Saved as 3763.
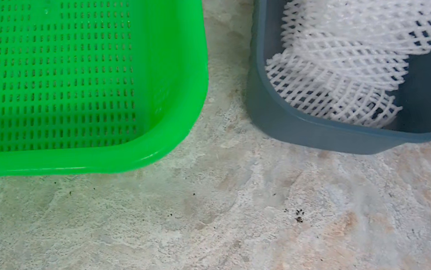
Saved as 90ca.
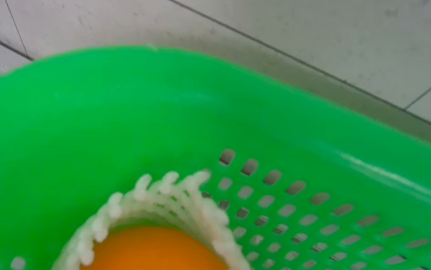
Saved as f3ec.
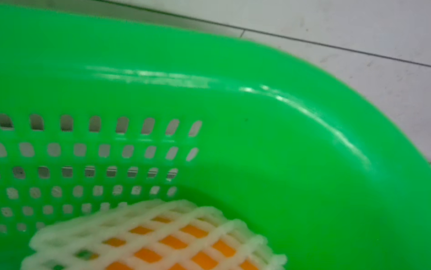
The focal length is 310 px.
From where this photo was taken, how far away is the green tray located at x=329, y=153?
Approx. 97 mm

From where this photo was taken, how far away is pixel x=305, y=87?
Approx. 92 mm

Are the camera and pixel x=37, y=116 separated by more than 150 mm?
No

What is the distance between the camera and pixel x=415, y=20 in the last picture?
Approx. 145 mm

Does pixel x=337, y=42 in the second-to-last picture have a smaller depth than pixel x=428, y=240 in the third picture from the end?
Yes

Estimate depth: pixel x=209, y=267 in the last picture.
Approx. 90 mm

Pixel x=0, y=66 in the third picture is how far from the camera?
Approx. 60 mm

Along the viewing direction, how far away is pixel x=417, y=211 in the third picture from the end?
Approx. 296 mm

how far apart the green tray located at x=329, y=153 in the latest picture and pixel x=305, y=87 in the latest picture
Approx. 20 mm

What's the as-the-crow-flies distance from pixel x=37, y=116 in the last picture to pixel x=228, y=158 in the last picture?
Approx. 59 mm

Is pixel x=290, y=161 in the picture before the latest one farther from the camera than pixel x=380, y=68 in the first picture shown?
No

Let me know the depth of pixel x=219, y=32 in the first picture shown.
Approx. 327 mm

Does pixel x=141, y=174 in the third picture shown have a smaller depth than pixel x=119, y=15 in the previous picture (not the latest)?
Yes

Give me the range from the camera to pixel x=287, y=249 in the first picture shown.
Approx. 262 mm

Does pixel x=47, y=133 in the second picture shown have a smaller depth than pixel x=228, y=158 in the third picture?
Yes

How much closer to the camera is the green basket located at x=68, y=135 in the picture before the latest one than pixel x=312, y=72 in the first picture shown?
194 mm

